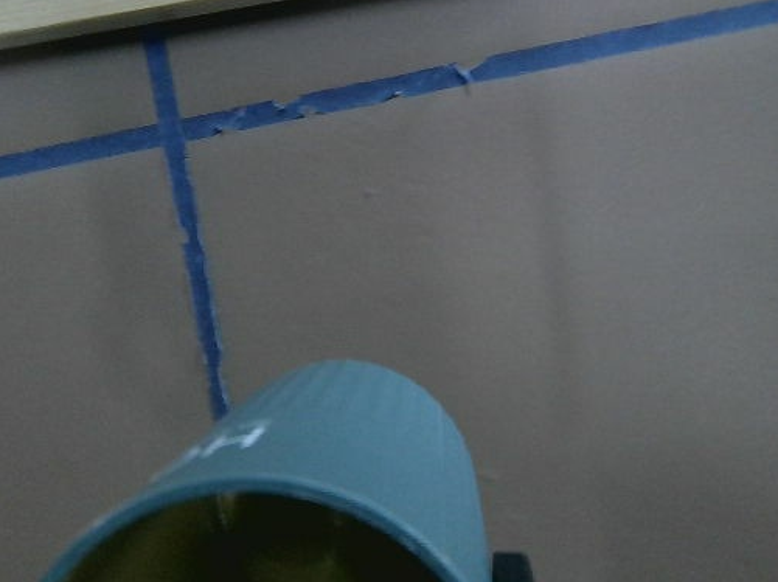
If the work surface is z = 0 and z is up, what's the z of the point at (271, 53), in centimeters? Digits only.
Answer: 0.0
